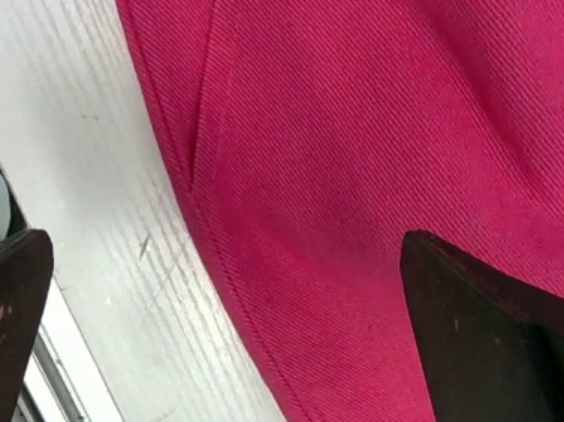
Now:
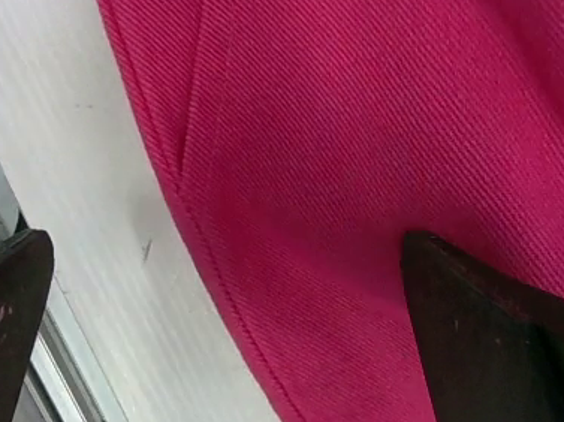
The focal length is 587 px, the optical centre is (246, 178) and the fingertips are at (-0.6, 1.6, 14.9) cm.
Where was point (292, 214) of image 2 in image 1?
[280, 210]
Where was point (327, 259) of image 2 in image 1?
[311, 245]
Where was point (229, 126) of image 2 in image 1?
[229, 136]
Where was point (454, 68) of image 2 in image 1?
[417, 89]
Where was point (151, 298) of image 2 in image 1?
[145, 291]
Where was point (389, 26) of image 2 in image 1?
[365, 56]
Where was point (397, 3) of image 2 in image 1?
[371, 38]
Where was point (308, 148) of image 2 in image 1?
[295, 155]
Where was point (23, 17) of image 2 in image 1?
[35, 37]
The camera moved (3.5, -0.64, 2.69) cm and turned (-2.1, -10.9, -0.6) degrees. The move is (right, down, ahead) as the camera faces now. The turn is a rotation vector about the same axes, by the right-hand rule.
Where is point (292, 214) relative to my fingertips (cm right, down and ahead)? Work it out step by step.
Match in image 1: (280, 210)
Lens distortion: small
With the camera's turn undone = (280, 210) rotated by (2.1, 10.9, 0.6) degrees = (394, 190)
Disparity in x = 394 − 292 = 102 px
Pixels from centre = 394 − 246 = 148 px
Depth = (focal length × move right − pixels from centre × move ahead) / disparity = (587 × 3.5 − 148 × 2.69) / 102 = (2054.5 − 398.12) / 102 = 1656.38 / 102 = 16.2 cm
Right of the camera = (x − centre x) × depth / focal length = (292 − 246) × 16.2 / 587 = 1.3 cm
Down from the camera = (y − centre y) × depth / focal length = (214 − 178) × 16.2 / 587 = 1.0 cm
Offset = (right, down, depth) − fingertips = (1.3, 1.0, 16.2) − (-0.6, 1.6, 14.9) = (1.9, -0.6, 1.3) cm
If I closed now, would that point be between the fingertips? maybe
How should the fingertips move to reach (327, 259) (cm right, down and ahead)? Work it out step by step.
Match in image 1: (311, 245)
Lens distortion: small
With the camera's turn undone = (311, 245) rotated by (2.1, 10.9, 0.6) degrees = (427, 227)
Disparity in x = 427 − 327 = 100 px
Pixels from centre = 427 − 246 = 181 px
Depth = (focal length × move right − pixels from centre × move ahead) / disparity = (587 × 3.5 − 181 × 2.69) / 100 = (2054.5 − 486.89) / 100 = 1567.61 / 100 = 15.7 cm
Right of the camera = (x − centre x) × depth / focal length = (327 − 246) × 15.7 / 587 = 2.2 cm
Down from the camera = (y − centre y) × depth / focal length = (259 − 178) × 15.7 / 587 = 2.2 cm
Offset = (right, down, depth) − fingertips = (2.2, 2.2, 15.7) − (-0.6, 1.6, 14.9) = (2.8, 0.6, 0.8) cm
If I closed now, would that point be between the fingertips? maybe
